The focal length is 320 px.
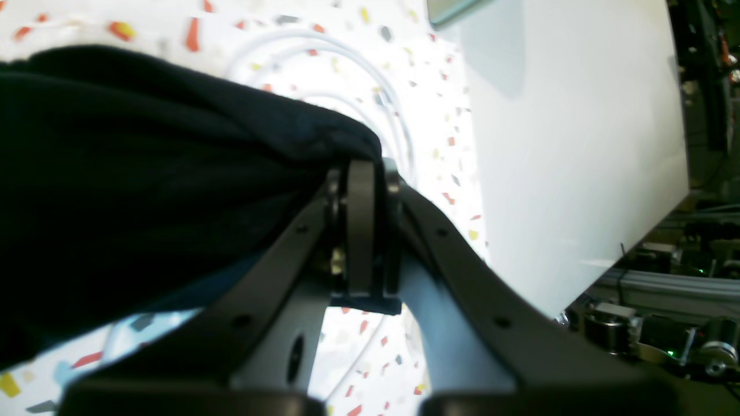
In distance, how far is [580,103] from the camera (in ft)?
1.65

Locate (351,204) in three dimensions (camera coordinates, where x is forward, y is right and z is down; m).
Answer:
(0.096, -0.006, -0.001)

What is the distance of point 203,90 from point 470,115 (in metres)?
0.26

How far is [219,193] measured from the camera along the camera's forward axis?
0.17m

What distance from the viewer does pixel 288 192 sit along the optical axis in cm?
18.3

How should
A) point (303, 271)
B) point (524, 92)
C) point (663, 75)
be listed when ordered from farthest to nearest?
point (663, 75) > point (524, 92) > point (303, 271)

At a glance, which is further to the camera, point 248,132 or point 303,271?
point 248,132

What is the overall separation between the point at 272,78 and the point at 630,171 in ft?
2.45

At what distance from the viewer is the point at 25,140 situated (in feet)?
0.43

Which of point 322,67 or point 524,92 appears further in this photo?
point 524,92

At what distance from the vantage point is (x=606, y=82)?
57.6 centimetres

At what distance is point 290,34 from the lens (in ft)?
0.71

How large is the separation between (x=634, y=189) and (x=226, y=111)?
808 mm

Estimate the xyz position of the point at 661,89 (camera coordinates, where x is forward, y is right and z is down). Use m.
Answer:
(0.817, 0.760, -0.310)

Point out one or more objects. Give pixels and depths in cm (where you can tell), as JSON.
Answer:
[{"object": "pale panel", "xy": [578, 144], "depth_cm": 49.7}, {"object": "shirt", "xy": [144, 190], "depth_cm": 15.3}, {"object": "white cable", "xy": [387, 86]}]

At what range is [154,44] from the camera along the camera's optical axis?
171 mm

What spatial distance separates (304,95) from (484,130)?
212 mm

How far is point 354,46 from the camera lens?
0.25 meters
